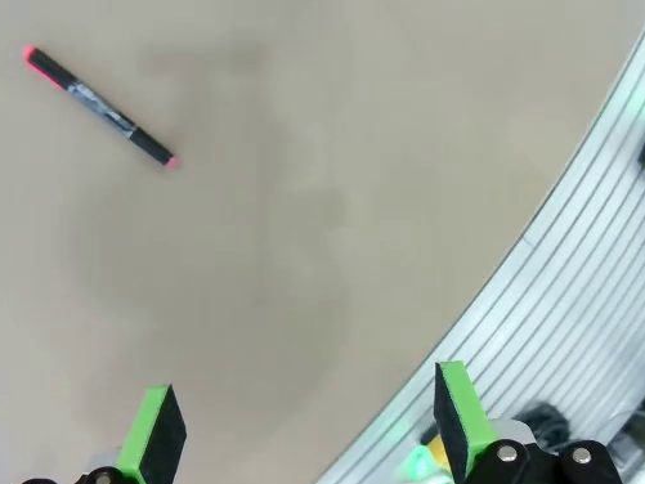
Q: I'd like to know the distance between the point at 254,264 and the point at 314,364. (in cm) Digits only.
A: 10
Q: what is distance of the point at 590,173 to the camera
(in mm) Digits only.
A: 540
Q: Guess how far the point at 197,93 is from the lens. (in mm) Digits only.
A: 297
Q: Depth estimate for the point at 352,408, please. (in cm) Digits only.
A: 39
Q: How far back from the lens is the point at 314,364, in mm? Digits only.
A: 372
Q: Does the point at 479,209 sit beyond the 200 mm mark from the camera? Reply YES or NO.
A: YES
